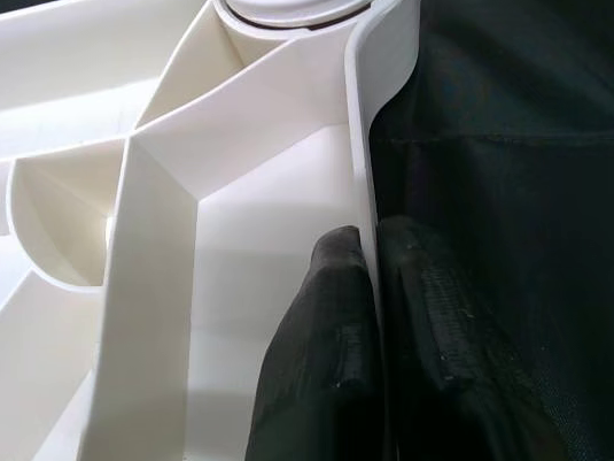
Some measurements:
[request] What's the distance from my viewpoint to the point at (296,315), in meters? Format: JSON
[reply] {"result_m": 0.069}
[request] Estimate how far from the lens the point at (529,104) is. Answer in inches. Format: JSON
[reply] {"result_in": 5.3}
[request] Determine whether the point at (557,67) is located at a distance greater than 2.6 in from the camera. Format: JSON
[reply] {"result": true}
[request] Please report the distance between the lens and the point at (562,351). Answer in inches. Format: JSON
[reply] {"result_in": 4.2}
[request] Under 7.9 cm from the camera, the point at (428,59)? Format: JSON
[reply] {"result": false}
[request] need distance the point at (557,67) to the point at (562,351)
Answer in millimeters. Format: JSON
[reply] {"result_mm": 87}
